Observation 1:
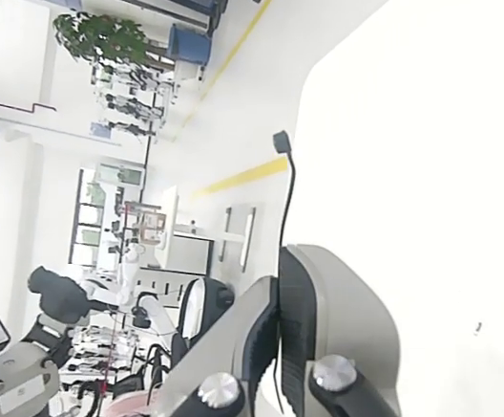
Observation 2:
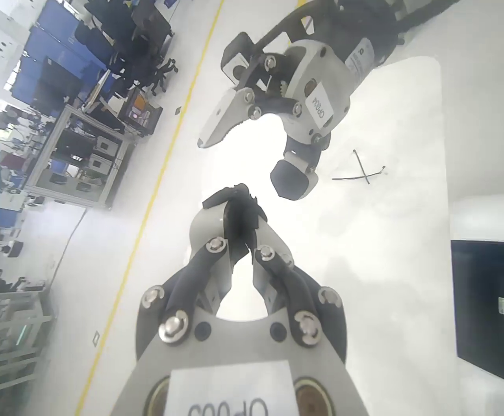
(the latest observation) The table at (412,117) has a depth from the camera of 1.1 ft.
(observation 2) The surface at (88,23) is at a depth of 8.7 ft.
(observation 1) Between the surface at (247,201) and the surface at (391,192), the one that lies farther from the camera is the surface at (247,201).
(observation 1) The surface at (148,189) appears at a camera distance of 22.7 ft.
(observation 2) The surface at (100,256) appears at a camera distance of 8.2 ft.
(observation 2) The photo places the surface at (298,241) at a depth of 1.3 ft.
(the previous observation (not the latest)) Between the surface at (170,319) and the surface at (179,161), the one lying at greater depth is the surface at (179,161).
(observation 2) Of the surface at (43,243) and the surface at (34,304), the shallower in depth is the surface at (34,304).
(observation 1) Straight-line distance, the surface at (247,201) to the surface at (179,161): 10.5 ft.
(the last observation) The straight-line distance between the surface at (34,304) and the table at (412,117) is 15.8 ft.
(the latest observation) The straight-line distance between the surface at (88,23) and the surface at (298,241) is 14.4 ft.
